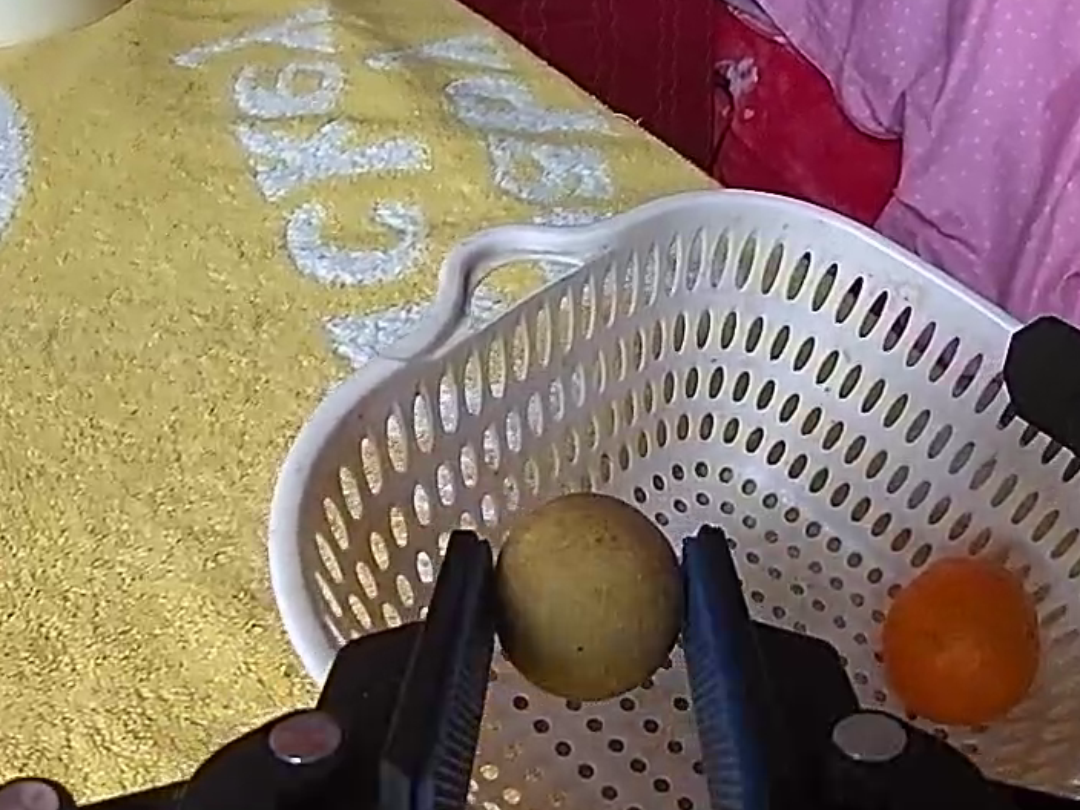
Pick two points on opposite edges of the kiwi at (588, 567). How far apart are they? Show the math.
Actual size ≈ 2.7 cm
Edges: (588, 493), (588, 698)
Apparent size = 698 - 493 = 205 px
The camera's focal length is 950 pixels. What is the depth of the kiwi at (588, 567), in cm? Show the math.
Depth = focal length * actual size / apparent size = 950 * 2.7 / 205 = 12.5 cm
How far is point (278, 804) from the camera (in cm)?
7.0
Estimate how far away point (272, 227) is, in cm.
29.3
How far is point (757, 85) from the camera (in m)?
1.285
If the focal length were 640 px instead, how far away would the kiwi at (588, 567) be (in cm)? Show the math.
Depth = focal length * actual size / apparent size = 640 * 2.7 / 205 = 8.4 cm
